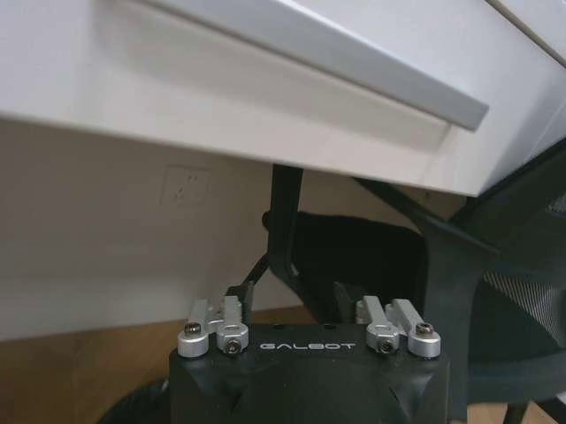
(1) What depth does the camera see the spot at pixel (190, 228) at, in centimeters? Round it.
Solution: Around 77 cm.
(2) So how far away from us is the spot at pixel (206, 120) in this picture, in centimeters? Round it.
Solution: Close to 18 cm.
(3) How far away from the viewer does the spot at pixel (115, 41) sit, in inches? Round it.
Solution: The spot at pixel (115, 41) sits about 6 in away.
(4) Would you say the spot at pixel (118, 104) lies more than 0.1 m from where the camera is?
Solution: Yes.
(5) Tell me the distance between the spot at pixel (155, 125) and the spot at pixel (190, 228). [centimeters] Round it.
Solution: I'd say 63 cm.
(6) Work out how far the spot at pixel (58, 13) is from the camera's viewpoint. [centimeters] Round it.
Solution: 13 cm, roughly.
